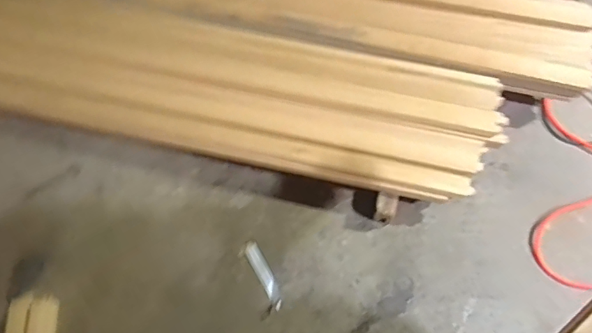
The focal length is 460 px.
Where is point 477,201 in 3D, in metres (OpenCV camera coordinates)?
(0.535, 0.100, 1.371)

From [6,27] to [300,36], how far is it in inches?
36.75

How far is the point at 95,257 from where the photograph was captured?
131.1 cm

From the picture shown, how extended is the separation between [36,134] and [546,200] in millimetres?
1589

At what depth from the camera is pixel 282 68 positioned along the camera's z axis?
4.725ft

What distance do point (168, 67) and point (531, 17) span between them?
3.656ft

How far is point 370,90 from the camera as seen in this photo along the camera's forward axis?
140.6 centimetres

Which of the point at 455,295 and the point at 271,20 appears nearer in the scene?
the point at 455,295

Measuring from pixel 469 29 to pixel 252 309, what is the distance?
107.7cm

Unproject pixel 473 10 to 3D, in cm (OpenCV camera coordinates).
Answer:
(55.1, -48.6, 141.0)

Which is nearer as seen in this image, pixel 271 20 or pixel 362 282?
pixel 362 282

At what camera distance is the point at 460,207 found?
1351mm

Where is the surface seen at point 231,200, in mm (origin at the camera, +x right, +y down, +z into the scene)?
(-188, 98, 1361)

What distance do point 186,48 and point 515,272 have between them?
1163 mm

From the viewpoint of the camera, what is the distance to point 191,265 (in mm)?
1332

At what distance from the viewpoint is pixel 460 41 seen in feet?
4.856

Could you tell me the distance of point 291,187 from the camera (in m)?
1.425

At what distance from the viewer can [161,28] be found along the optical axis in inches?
55.49

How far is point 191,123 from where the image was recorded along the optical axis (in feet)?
4.395

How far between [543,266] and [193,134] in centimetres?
108.1
